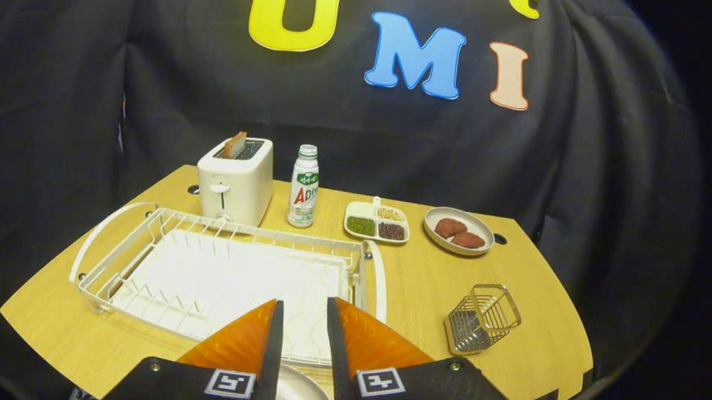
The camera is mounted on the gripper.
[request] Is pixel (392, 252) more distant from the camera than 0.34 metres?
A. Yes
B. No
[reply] A
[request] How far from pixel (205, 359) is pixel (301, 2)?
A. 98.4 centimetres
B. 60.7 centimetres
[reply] A
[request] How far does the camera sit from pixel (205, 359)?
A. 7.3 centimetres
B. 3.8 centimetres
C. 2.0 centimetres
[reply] A
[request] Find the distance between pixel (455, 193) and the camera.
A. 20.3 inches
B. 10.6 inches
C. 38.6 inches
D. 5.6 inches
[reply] C
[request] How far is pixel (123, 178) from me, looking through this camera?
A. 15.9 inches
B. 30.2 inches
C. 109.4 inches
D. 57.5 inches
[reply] B
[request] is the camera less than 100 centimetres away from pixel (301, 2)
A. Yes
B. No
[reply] A
